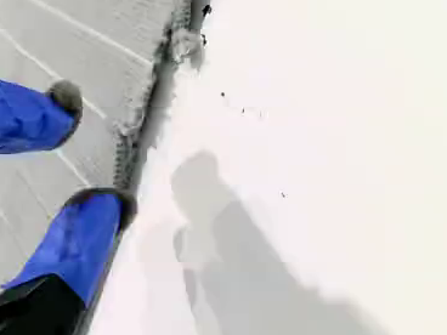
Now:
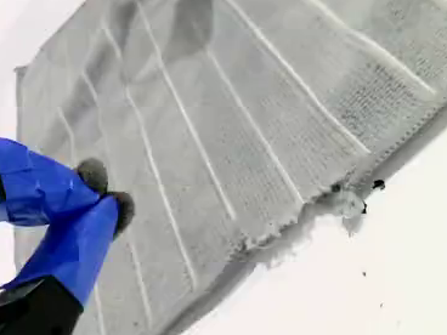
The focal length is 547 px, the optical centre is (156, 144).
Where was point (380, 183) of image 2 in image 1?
[207, 8]
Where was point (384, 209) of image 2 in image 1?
[218, 25]
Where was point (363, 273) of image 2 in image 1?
[224, 91]
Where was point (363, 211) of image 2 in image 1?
[204, 42]
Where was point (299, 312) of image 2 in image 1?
[191, 165]
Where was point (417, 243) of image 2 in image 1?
[252, 32]
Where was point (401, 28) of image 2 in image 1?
out of view
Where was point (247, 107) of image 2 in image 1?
[88, 24]
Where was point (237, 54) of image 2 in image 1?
out of view
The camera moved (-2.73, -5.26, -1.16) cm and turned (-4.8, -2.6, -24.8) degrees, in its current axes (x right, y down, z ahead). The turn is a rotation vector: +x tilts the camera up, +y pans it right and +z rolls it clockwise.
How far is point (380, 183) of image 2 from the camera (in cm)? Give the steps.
In image 1: (207, 8)
Lens distortion: small
With the camera's turn undone = (207, 8) rotated by (4.8, 2.6, 24.8) degrees = (297, -1)
Shift in y = -1 - 183 = -184 px
Pixels from centre = -1 - 144 = -145 px
Depth = (focal length * move down - pixels from centre * move ahead) / shift = (547 * (-5.26) - (-145) * (-1.16)) / (-184) = (-2877.22 - 168.2) / (-184) = -3045.42 / (-184) = 16.6 cm
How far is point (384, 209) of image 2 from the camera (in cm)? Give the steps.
In image 1: (218, 25)
Lens distortion: small
With the camera's turn undone = (218, 25) rotated by (4.8, 2.6, 24.8) degrees = (300, 20)
Shift in y = 20 - 209 = -189 px
Pixels from centre = 20 - 144 = -124 px
Depth = (focal length * move down - pixels from centre * move ahead) / shift = (547 * (-5.26) - (-124) * (-1.16)) / (-189) = (-2877.22 - 143.84) / (-189) = -3021.06 / (-189) = 16.0 cm
